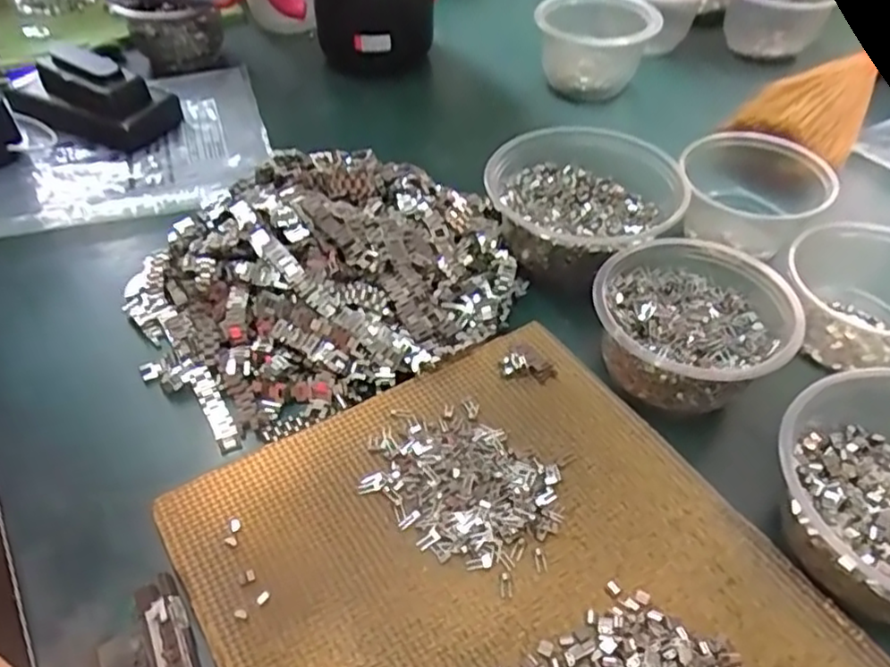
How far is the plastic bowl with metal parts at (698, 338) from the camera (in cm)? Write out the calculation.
Endpoints: (598, 321), (805, 321)
True size ≈ 12.7 cm
Apparent size = 805 - 598 = 207 px
Focal length ≈ 680 px
Distance from the camera = focal length · true size / apparent size = 680 · 12.7 / 207 = 41.7 cm
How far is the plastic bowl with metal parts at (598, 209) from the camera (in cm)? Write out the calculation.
Endpoints: (486, 195), (689, 195)
True size ≈ 14.7 cm
Apparent size = 689 - 486 = 203 px
Distance from the camera = focal length · true size / apparent size = 680 · 14.7 / 203 = 49.2 cm
